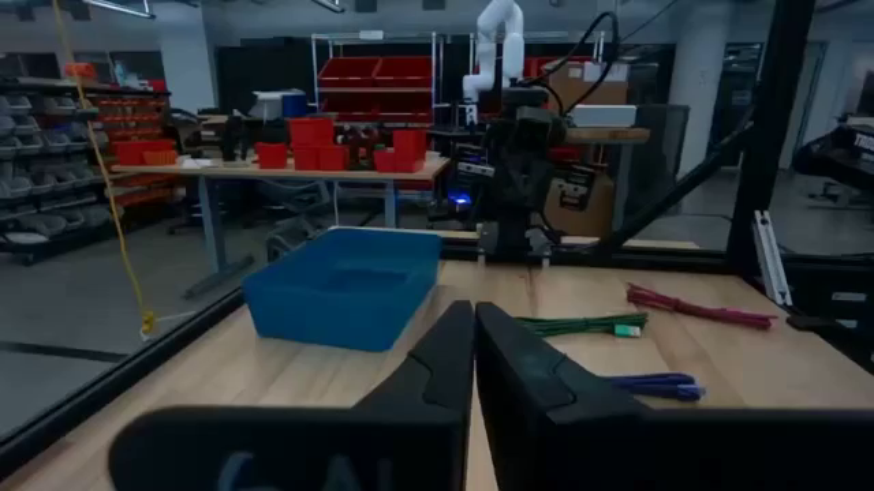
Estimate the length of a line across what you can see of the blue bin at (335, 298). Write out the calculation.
True span ≈ 22.5 cm
Edges: (243, 282), (426, 294)
Span in pixels = sqrt((426 - 243)^2 + (294 - 282)^2) = 183 px
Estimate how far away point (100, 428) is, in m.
0.37
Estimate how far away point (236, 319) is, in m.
0.56
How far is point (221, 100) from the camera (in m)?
5.11
